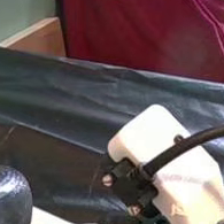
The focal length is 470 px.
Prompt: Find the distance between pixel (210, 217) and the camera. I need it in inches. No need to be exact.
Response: The estimated depth of pixel (210, 217) from the camera is 9 inches.

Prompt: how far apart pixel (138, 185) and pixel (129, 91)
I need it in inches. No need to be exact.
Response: A straight line from pixel (138, 185) to pixel (129, 91) would be 16 inches long.

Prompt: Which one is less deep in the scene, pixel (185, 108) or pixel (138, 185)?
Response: Out of pixel (185, 108) and pixel (138, 185), closest to the camera is pixel (138, 185).

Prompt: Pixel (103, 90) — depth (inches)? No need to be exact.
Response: By my estimate, pixel (103, 90) is 25 inches from the camera.

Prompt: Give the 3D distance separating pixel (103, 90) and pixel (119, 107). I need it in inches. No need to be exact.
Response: A string stretched from pixel (103, 90) to pixel (119, 107) would measure 2 inches.

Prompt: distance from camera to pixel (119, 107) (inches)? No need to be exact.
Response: The depth at pixel (119, 107) is 23 inches.

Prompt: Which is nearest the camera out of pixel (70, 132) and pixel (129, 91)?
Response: Between pixel (70, 132) and pixel (129, 91), the one that comes first in depth is pixel (70, 132).

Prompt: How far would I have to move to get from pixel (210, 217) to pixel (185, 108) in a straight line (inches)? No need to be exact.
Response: Pixel (210, 217) and pixel (185, 108) are 15 inches apart.

